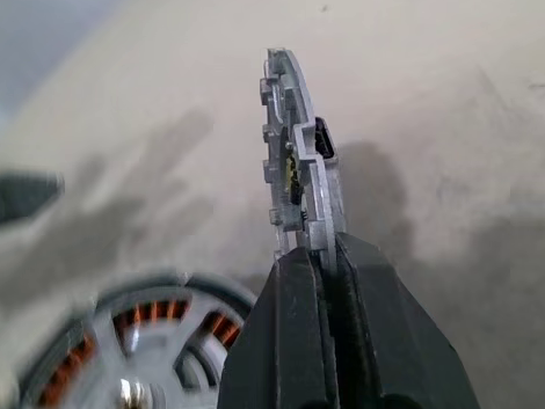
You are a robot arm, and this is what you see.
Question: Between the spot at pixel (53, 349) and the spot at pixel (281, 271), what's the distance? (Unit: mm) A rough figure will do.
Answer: ~98 mm

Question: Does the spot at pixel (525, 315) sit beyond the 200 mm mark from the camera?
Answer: No

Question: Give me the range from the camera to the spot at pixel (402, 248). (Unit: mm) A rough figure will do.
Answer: ~154 mm

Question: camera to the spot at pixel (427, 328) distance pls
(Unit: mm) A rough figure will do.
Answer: ~66 mm

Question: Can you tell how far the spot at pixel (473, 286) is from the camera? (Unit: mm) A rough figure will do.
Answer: ~132 mm

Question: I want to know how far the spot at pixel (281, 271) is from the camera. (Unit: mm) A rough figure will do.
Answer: ~79 mm

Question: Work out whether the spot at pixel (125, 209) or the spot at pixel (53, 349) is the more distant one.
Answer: The spot at pixel (125, 209)

